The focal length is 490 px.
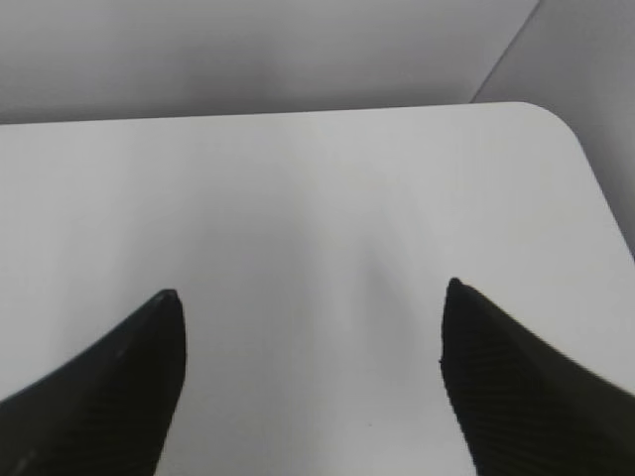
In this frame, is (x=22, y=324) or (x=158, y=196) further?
(x=158, y=196)

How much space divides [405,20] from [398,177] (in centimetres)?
9.4

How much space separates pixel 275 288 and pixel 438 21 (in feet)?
0.589

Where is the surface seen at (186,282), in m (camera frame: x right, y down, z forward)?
(-0.055, 0.026, 0.201)

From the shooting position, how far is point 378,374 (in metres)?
0.197

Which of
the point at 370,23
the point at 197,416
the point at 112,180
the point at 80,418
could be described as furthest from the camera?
the point at 370,23

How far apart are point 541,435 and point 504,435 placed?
1.5 cm

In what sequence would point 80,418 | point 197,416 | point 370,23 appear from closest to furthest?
point 80,418
point 197,416
point 370,23

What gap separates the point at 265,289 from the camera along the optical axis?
205 mm

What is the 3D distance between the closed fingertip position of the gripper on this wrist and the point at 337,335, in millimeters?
84

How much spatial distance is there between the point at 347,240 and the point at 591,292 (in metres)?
0.119

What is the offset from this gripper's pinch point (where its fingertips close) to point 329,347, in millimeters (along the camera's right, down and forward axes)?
(5, 27, 78)

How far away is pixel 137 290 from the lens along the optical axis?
0.196 metres

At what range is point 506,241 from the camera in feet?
0.777

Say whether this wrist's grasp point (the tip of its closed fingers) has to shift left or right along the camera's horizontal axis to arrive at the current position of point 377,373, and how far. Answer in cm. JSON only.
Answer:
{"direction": "right", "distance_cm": 2.5}

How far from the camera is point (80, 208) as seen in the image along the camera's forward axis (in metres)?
0.207

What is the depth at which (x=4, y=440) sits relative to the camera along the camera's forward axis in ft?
0.206

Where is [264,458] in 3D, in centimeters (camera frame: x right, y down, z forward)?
(-2.0, 8.6, 17.7)

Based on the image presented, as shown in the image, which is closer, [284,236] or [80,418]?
[80,418]

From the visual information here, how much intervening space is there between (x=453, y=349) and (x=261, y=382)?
0.098m

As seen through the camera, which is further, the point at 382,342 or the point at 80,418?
the point at 382,342

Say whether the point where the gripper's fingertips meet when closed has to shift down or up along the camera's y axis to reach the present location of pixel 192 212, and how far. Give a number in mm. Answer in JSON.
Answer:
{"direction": "up", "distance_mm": 29}

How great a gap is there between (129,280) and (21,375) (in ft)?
0.159

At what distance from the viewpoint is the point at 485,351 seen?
97 millimetres

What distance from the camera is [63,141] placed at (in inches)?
8.65

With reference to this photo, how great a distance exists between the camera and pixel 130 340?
92mm

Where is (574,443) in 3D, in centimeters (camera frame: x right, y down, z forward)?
(3.4, 3.0, 6.6)
